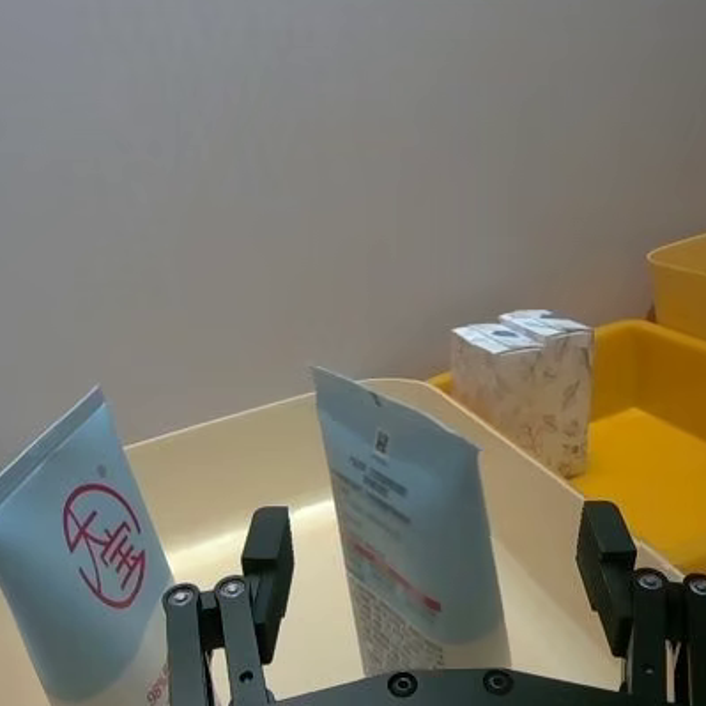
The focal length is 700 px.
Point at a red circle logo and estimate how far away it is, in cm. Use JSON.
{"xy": [101, 522], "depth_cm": 20.6}
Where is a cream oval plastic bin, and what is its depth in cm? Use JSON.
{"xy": [204, 475], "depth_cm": 43.6}
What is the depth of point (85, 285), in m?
0.388
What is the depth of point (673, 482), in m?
0.434
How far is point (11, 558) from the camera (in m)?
0.165
